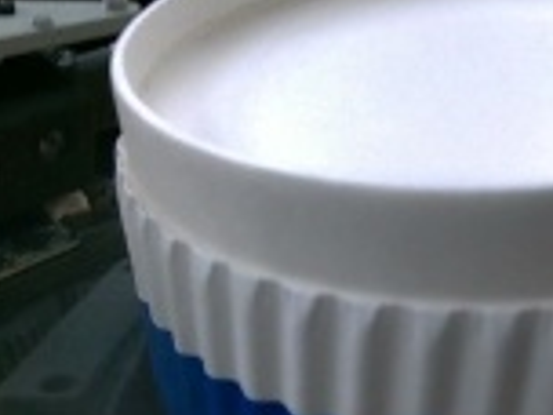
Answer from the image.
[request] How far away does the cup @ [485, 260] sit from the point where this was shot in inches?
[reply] approximately 2.0 inches
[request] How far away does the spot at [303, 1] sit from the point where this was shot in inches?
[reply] approximately 3.5 inches
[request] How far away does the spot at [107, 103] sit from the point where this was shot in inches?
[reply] approximately 7.9 inches
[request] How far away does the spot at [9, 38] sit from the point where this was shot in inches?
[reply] approximately 7.1 inches
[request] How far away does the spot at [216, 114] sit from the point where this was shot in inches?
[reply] approximately 2.8 inches
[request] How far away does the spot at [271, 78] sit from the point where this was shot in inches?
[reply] approximately 3.0 inches
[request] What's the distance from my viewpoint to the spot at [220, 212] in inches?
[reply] approximately 2.2 inches
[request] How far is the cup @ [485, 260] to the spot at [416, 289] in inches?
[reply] approximately 0.2 inches
